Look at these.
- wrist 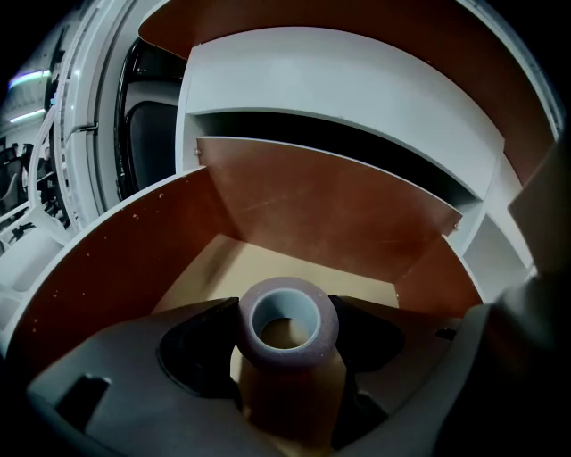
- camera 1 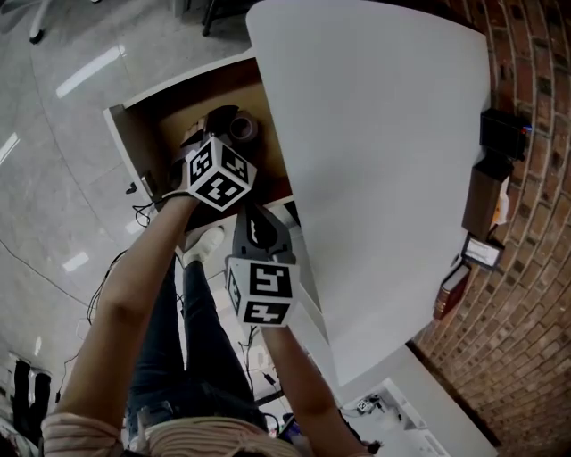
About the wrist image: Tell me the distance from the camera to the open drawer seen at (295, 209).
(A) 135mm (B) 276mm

A

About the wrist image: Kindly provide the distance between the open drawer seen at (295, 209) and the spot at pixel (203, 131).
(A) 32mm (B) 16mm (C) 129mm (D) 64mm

C

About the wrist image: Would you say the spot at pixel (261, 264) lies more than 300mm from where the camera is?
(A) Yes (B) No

B

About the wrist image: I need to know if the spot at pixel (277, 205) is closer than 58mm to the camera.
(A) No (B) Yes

A

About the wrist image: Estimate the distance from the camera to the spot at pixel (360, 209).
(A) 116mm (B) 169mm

A

